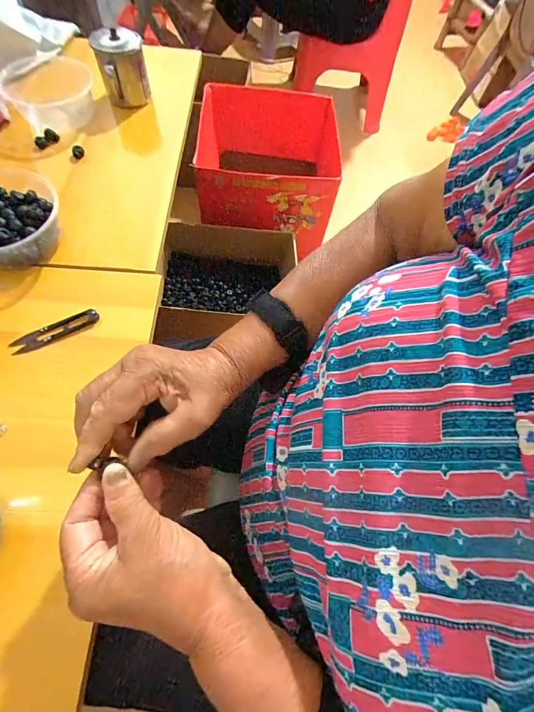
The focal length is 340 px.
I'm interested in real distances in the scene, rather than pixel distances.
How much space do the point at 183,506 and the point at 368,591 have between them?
31.0cm

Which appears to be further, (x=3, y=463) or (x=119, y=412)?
(x=3, y=463)

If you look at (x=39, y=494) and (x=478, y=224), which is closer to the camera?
(x=478, y=224)

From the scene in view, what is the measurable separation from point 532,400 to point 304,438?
142 mm

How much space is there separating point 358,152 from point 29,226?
4.830 ft

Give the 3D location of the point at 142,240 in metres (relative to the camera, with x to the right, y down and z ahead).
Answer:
(-0.396, -0.365, 1.069)

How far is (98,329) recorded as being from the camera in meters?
0.422

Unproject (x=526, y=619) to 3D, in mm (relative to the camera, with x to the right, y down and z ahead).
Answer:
(90, 92, 117)

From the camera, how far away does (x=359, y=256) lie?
0.289m

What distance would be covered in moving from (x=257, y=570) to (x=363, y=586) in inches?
6.90

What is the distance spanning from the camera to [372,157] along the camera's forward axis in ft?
5.092

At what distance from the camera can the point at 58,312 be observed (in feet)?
1.403

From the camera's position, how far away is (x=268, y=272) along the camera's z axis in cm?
95.0

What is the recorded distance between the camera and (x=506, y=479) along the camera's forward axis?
13.5cm

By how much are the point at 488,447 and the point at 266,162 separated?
4.015ft

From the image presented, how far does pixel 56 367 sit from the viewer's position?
0.394 m

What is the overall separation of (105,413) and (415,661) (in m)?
0.209

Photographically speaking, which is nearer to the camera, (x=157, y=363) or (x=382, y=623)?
(x=382, y=623)

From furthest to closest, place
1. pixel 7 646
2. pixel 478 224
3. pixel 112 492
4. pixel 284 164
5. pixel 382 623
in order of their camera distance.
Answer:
pixel 284 164
pixel 7 646
pixel 112 492
pixel 478 224
pixel 382 623

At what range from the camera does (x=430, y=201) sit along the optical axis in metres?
0.271

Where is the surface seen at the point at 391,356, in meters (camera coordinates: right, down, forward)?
(0.069, 0.000, 0.187)

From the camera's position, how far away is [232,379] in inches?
10.92

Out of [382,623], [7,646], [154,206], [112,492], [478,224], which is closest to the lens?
[382,623]
